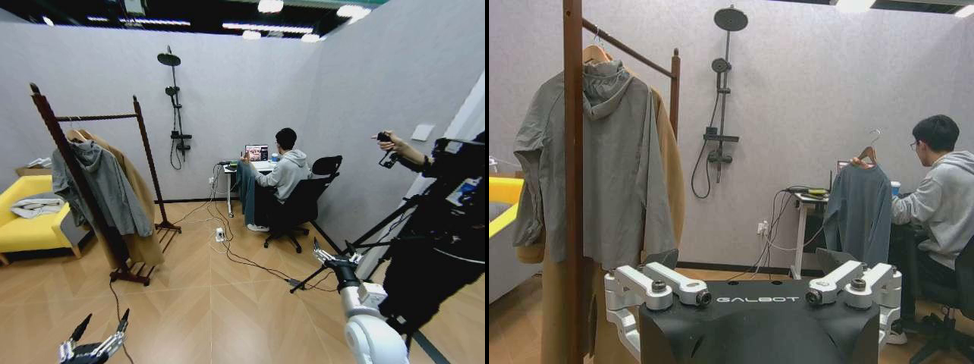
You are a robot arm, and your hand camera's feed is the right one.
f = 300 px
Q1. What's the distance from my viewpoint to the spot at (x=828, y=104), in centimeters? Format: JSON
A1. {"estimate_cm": 240.5}

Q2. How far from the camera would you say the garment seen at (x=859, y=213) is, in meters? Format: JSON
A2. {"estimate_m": 1.484}

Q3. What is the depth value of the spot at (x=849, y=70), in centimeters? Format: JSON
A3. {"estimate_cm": 237.2}

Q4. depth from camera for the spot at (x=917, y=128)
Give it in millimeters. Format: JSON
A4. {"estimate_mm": 1610}

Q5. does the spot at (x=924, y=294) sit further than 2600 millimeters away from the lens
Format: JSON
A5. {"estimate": false}

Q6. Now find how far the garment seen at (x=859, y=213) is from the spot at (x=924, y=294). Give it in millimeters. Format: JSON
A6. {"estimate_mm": 521}

